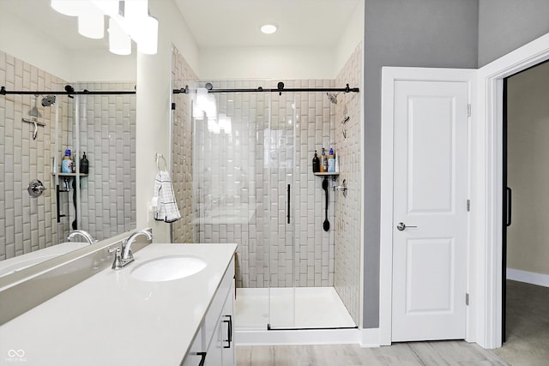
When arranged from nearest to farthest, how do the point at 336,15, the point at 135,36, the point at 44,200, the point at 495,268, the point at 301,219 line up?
the point at 44,200 < the point at 135,36 < the point at 495,268 < the point at 336,15 < the point at 301,219

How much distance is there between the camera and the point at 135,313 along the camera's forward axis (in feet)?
2.96

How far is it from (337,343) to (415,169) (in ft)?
4.97

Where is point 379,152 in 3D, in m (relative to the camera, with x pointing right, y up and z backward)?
(0.82, 0.24, -2.23)

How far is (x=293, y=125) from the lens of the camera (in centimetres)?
267

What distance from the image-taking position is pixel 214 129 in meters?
2.68

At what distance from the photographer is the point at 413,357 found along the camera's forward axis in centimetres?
208

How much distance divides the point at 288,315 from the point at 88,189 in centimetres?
187

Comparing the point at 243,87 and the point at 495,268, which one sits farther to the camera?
the point at 243,87

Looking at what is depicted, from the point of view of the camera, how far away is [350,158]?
2.58 metres

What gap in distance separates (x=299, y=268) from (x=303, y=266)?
54 mm

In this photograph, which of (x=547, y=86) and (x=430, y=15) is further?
(x=547, y=86)

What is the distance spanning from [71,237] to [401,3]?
8.72 ft

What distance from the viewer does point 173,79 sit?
2.46m

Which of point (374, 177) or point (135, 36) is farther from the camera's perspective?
point (374, 177)

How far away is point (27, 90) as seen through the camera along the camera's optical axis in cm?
96

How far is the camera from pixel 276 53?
3.24 metres

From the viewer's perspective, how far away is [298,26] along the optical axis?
2.82 meters

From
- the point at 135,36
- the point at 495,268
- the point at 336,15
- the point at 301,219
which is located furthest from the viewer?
the point at 301,219

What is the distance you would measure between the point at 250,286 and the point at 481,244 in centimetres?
202

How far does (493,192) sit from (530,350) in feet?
3.95

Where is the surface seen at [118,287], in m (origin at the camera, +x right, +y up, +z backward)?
(-0.61, -0.41, -1.12)

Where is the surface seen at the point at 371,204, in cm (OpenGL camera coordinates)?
(76, -17, -223)
